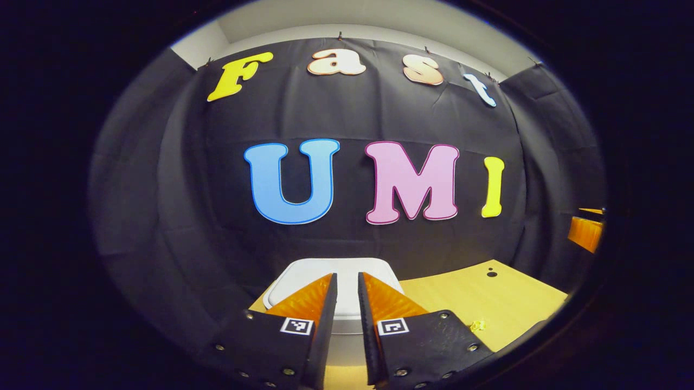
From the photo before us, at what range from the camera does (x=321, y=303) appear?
93 millimetres

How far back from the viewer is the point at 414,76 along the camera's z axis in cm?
52.0

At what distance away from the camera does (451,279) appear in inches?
22.81

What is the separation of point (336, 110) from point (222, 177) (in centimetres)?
51.5

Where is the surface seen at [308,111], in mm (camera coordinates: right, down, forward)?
(-137, -353, 525)

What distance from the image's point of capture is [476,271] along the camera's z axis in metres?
0.579

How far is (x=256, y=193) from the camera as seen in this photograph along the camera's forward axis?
0.541 m

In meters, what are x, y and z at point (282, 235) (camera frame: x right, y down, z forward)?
(-0.237, 0.146, 0.583)

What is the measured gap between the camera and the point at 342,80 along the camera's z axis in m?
0.516

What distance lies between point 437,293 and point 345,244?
430 millimetres

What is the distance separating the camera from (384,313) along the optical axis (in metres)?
0.078

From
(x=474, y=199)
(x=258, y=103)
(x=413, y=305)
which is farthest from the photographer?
(x=474, y=199)

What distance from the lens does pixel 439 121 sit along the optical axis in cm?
53.8

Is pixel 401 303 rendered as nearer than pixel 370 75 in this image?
Yes

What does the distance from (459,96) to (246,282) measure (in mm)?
1370

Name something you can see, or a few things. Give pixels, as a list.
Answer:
- pale ceiling [352, 16]

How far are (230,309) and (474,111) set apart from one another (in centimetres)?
160.4
